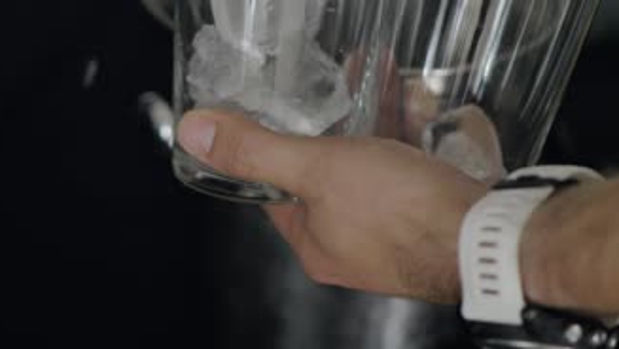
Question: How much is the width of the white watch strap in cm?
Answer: 2.2 cm

